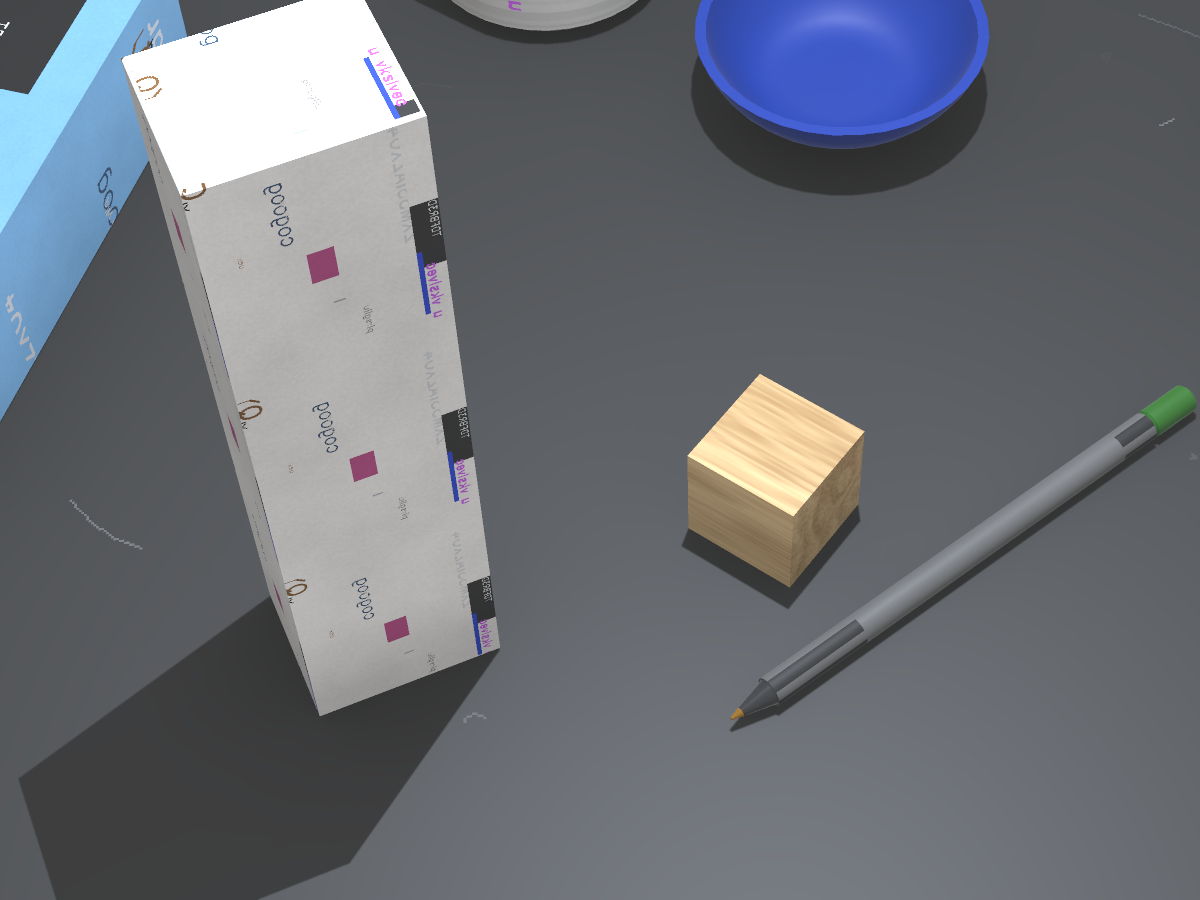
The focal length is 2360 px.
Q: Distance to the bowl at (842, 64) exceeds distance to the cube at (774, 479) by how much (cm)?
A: 11.8 cm
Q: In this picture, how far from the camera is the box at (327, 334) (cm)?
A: 45.5 cm
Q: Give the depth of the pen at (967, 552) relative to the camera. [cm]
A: 56.9 cm
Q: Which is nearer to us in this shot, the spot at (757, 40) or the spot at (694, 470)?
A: the spot at (694, 470)
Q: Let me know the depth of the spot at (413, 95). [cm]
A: 42.3 cm
